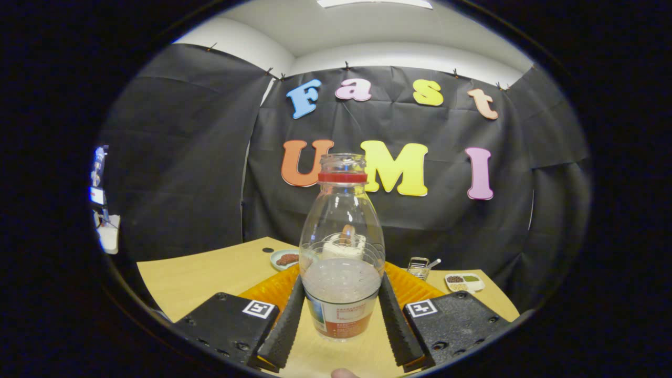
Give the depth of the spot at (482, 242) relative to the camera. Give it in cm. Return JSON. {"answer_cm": 60.6}
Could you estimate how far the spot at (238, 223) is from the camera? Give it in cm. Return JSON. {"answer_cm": 106.2}
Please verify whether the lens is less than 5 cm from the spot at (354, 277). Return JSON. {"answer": false}
